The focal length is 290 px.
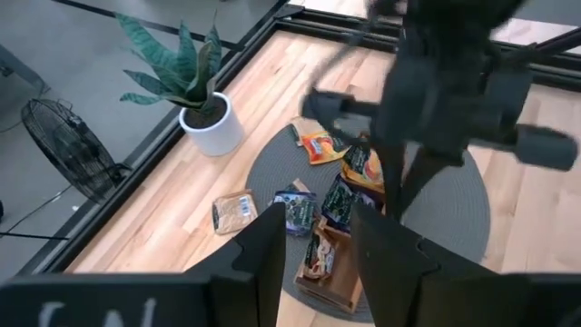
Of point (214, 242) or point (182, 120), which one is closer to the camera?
point (214, 242)

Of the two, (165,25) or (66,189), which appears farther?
(165,25)

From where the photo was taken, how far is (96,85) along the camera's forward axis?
7.190 feet

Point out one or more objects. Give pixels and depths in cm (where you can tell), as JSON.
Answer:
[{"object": "orange sachet", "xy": [322, 146], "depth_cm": 51.3}, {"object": "tray", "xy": [331, 282]}]

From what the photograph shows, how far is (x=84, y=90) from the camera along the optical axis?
2187mm

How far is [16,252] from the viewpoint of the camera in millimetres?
1499

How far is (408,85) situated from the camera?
0.151m

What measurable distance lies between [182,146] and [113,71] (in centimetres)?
216.8

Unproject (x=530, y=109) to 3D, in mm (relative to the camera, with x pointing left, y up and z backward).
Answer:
(-406, 97, -497)

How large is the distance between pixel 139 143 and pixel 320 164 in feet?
5.390

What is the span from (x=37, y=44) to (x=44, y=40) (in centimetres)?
7.2

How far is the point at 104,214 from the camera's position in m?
0.506

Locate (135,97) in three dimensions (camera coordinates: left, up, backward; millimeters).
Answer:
(196, 85, -364)

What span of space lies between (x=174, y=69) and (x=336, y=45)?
1.228ft

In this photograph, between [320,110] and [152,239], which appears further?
[152,239]

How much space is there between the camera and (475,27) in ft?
0.542

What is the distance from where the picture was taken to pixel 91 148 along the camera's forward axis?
1.298 metres

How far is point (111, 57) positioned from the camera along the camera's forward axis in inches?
93.10
